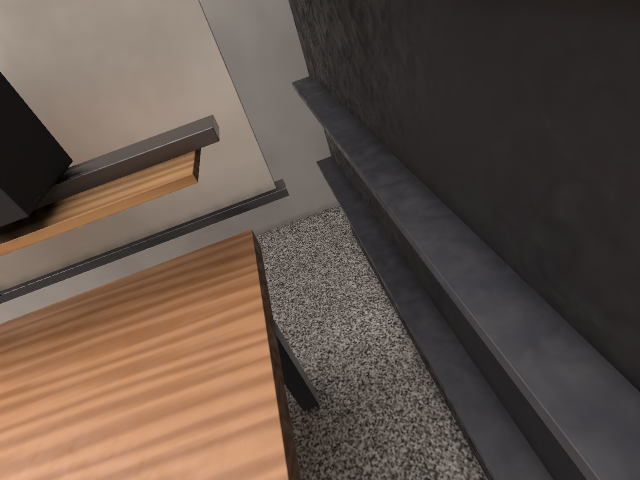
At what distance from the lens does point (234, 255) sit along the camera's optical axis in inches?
35.34

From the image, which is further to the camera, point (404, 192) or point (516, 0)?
point (404, 192)

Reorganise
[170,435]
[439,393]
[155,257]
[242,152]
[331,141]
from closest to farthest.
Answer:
1. [170,435]
2. [242,152]
3. [439,393]
4. [331,141]
5. [155,257]

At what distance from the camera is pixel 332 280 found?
191.3 cm

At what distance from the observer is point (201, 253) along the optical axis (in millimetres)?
945

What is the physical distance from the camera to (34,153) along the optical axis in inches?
24.09

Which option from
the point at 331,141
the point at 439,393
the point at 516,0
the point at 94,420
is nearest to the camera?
the point at 516,0

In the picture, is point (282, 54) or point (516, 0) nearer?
point (516, 0)

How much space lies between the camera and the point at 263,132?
79.48 inches

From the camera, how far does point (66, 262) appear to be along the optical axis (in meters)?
1.079

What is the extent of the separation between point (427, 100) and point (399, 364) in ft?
3.883

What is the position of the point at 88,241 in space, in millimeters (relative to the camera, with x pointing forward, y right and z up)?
(1056, -712, -5)

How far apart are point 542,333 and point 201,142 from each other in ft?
2.041

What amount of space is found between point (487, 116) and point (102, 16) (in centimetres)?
83.5

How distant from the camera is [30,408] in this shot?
0.698 meters

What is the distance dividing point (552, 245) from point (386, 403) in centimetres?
115.1

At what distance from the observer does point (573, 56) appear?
279 mm

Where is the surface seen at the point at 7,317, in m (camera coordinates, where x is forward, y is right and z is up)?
(2.338, -2.130, -0.528)

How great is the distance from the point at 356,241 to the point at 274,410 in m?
1.594

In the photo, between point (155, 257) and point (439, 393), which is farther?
point (155, 257)

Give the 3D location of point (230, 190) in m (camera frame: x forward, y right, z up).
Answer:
(1.069, -0.279, 0.154)

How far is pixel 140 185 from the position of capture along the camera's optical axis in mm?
600

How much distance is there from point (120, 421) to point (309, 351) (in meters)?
1.060
